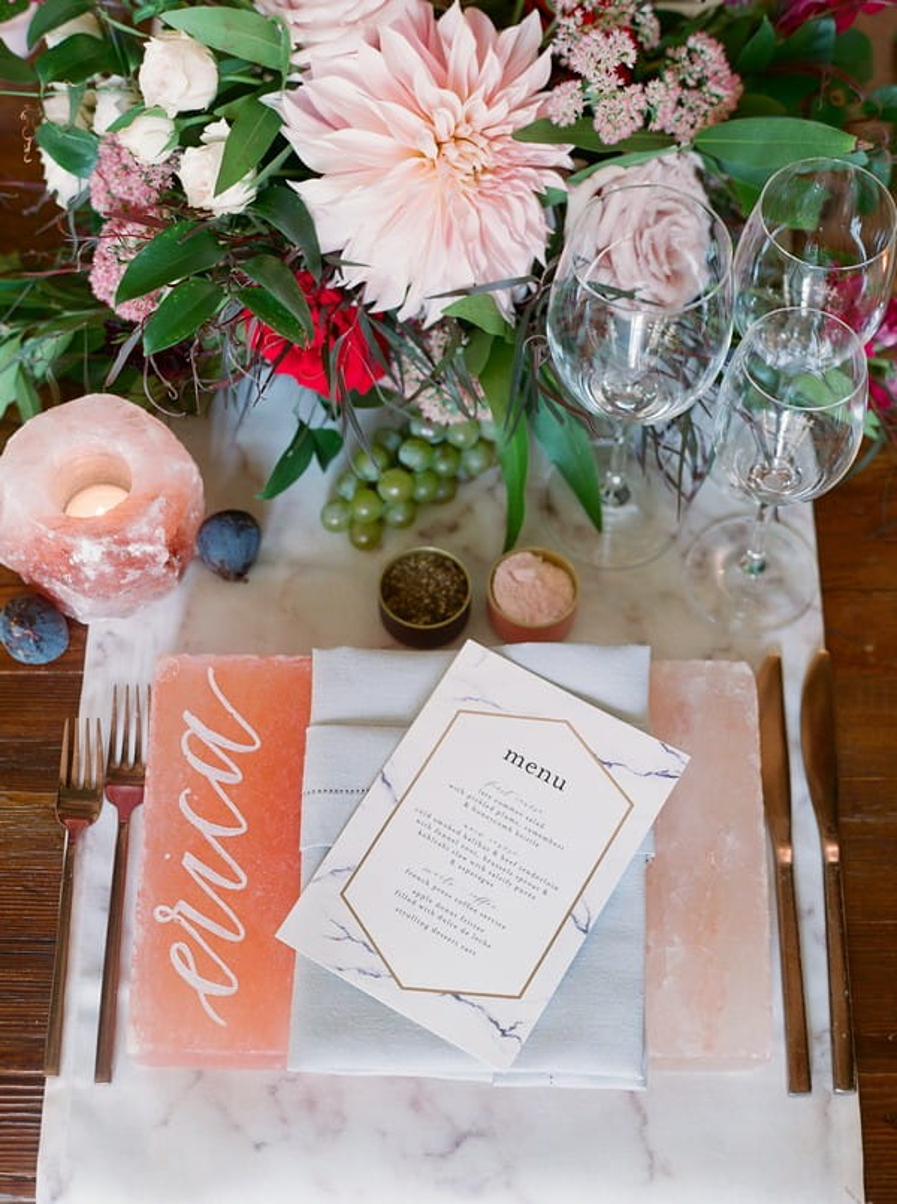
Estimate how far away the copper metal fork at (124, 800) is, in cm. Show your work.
Opposite edges: (129, 684), (107, 1084)
Actual span across the line of sight ≈ 29.0 cm
Span in the image = √((129 - 107)² + (1084 - 684)²) = 401 px
Focal length ≈ 1160 px
Distance = focal length × actual span / span in the image = 1160 × 29.0 / 401 = 83.9 cm
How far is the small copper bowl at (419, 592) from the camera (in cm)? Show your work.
Opposite edges: (425, 547), (425, 650)
Actual span across the line of sight ≈ 7.9 cm
Span in the image = 650 - 547 = 103 px
Distance = focal length × actual span / span in the image = 1160 × 7.9 / 103 = 89.0 cm
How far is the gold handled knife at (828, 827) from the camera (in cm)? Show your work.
Opposite edges: (814, 656), (839, 1094)
Actual span across the line of sight ≈ 31.6 cm
Span in the image = √((839 - 814)² + (1094 - 656)²) = 439 px
Distance = focal length × actual span / span in the image = 1160 × 31.6 / 439 = 83.5 cm
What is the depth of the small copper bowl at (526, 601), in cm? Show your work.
Opposite edges: (533, 548), (533, 642)
Actual span across the line of sight ≈ 7.1 cm
Span in the image = 642 - 548 = 94 px
Distance = focal length × actual span / span in the image = 1160 × 7.1 / 94 = 87.6 cm
